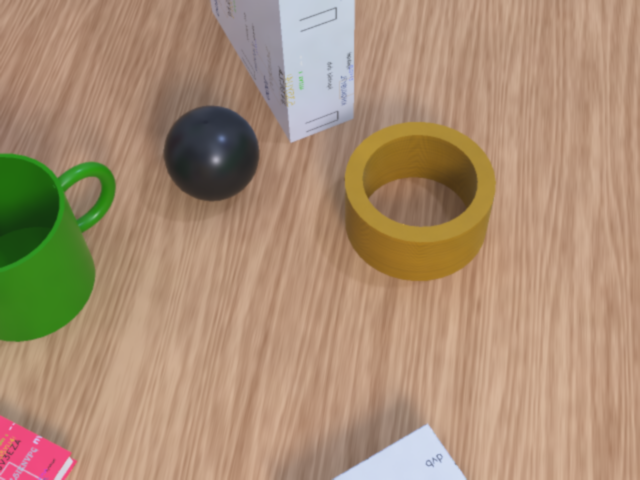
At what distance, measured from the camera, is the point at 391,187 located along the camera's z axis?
0.67 metres

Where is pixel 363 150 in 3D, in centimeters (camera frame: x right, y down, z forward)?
(2.9, -6.1, 63.1)

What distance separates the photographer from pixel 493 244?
2.112 ft

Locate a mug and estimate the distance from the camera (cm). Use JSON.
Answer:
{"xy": [59, 261], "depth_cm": 57.4}

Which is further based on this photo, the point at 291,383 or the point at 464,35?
the point at 464,35

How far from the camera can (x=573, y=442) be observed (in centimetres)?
56.4

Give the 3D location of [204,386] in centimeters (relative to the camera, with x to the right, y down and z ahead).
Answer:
(-7.3, 9.3, 59.1)

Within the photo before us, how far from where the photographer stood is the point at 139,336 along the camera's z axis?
611 mm

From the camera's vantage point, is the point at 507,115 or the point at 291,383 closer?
the point at 291,383

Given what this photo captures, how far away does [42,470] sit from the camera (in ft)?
1.80

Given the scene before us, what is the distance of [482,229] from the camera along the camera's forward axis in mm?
615

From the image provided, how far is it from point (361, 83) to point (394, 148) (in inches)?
4.14

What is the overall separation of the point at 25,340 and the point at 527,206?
0.35 meters

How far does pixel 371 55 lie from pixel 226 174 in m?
0.19

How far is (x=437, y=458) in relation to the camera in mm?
533

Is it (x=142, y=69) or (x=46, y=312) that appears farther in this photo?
(x=142, y=69)

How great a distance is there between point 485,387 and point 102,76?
15.26 inches

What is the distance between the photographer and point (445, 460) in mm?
532
